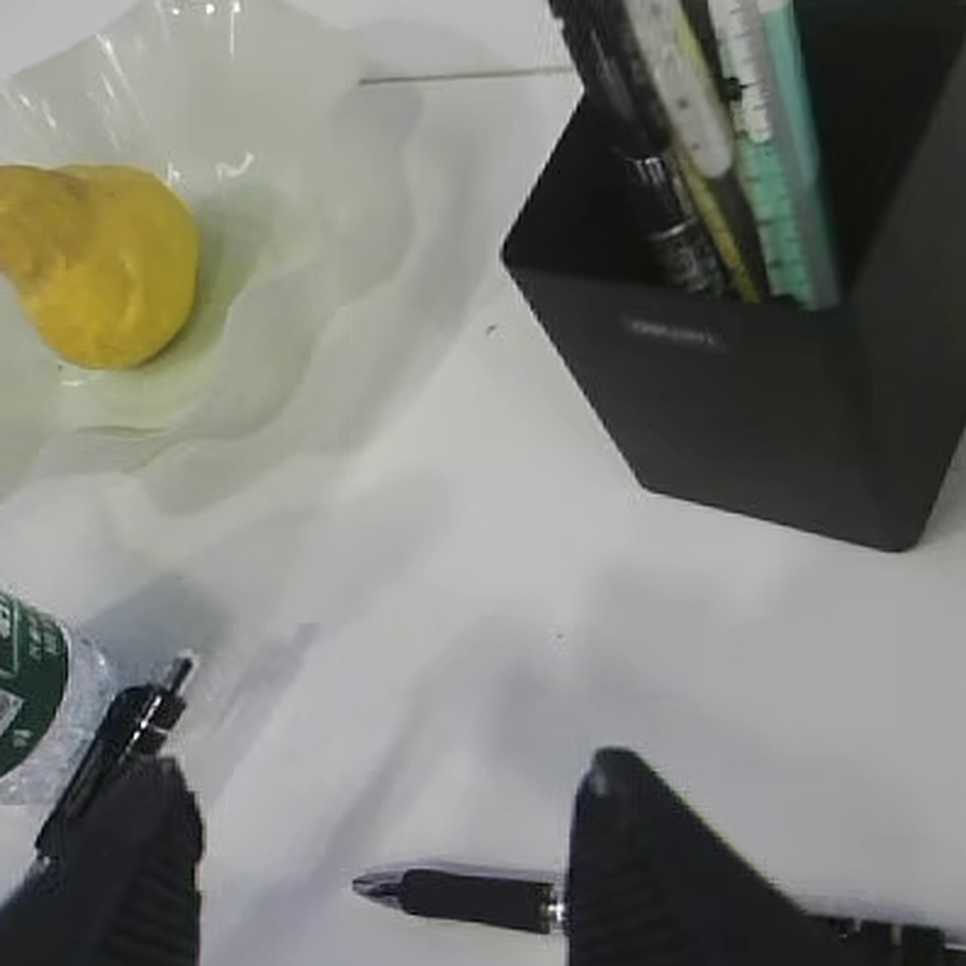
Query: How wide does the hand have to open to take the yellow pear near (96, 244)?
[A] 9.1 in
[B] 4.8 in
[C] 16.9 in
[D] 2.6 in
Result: D
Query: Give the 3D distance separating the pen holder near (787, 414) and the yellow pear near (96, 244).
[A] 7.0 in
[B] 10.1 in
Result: B
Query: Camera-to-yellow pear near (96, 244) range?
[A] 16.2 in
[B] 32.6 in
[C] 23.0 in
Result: A
